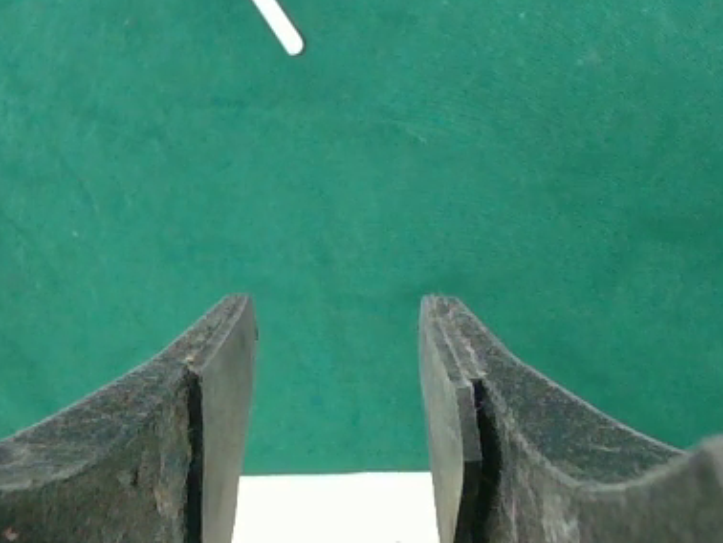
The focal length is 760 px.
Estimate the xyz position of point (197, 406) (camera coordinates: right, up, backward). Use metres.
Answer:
(-0.020, -0.017, -0.095)

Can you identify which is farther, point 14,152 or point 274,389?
point 14,152

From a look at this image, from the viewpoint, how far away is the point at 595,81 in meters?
0.243

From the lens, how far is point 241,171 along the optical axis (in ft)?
1.104

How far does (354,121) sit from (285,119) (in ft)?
0.121

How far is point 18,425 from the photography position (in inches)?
17.48

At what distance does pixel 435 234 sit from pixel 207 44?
0.497 ft

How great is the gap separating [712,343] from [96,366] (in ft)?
0.992

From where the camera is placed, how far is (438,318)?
12.7 centimetres

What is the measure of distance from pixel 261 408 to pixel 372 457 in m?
0.060

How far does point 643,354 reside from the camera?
0.783 feet

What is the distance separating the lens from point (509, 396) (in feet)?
0.304

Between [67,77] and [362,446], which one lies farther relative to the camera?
[67,77]

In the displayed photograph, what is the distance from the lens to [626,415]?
243 mm

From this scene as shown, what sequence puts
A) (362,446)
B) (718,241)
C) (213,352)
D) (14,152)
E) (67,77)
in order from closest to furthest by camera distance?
(213,352), (718,241), (362,446), (67,77), (14,152)

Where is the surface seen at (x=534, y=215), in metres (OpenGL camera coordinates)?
(0.060, 0.020, -0.258)

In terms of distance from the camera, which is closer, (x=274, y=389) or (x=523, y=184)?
(x=523, y=184)

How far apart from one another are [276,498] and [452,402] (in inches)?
10.21

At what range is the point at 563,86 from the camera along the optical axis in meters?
0.250

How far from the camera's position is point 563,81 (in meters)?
0.250

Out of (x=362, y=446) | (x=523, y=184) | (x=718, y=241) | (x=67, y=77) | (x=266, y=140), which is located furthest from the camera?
(x=67, y=77)

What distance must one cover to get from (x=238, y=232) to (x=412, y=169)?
94mm

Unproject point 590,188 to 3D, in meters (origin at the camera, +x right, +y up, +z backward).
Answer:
(0.076, 0.028, -0.246)
